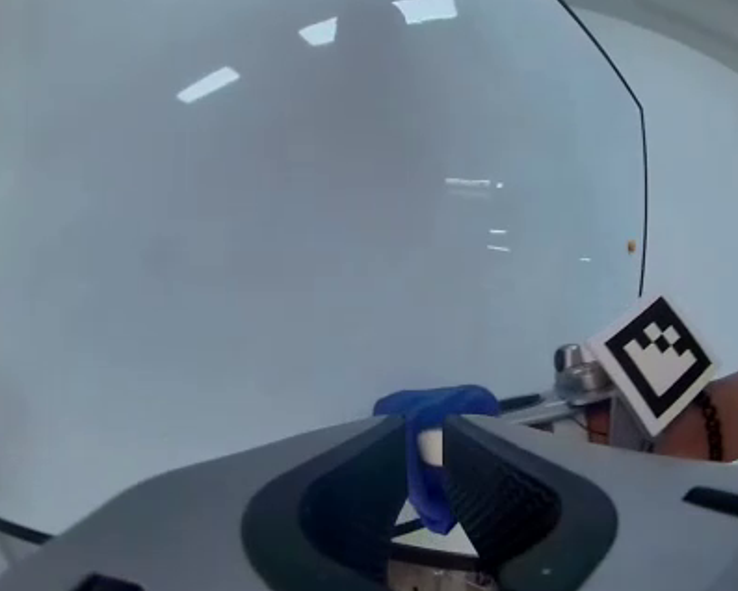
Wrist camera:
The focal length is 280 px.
From the camera's point of view, is the point at (341, 259) or the cloth @ (437, 406) farther away?
=> The point at (341, 259)
From the camera's point of view, is the point at (445, 225) or the point at (296, 485) farther away?
=> The point at (445, 225)
From the camera's point of view, is the point at (170, 303) or the point at (395, 155) farther away?
=> The point at (395, 155)
Q: distance between the cloth @ (437, 406) and the point at (389, 324)? (Unit: cm)
=> 9.0 centimeters
